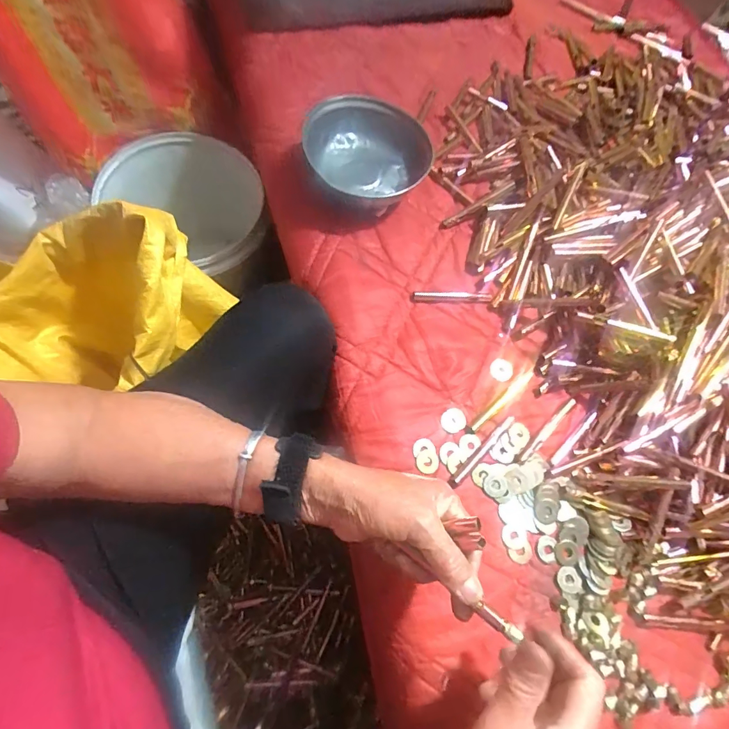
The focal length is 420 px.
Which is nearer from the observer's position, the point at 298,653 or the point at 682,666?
the point at 682,666

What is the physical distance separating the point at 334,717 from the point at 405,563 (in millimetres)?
532

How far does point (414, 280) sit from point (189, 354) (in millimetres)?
247

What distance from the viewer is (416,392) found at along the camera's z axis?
1.358ft

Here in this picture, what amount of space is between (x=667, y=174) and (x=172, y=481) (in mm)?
631

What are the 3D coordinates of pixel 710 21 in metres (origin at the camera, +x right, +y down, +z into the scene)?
(0.613, -0.607, 0.735)

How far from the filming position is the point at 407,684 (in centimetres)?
33.2

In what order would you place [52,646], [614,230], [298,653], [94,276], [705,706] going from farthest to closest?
[298,653]
[94,276]
[614,230]
[705,706]
[52,646]

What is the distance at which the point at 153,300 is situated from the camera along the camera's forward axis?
42.8cm

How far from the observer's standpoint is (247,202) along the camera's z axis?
84.7 cm

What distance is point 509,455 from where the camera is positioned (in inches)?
15.88

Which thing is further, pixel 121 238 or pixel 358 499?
pixel 121 238

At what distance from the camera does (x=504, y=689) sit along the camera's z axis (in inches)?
9.09

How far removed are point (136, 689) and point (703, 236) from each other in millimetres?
658

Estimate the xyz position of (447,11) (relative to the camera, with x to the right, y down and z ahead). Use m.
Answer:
(0.123, -0.519, 0.610)

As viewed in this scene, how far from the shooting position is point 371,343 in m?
0.420

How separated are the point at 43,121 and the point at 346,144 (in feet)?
2.169

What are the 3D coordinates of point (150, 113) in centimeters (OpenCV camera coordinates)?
(-36.0, -42.3, 69.9)

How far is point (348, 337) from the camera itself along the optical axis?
1.360 feet

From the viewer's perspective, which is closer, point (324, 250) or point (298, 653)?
point (324, 250)

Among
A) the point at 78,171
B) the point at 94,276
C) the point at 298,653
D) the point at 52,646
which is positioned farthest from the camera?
the point at 78,171

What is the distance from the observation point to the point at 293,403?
41.0 centimetres

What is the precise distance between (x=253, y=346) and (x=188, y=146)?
535 millimetres
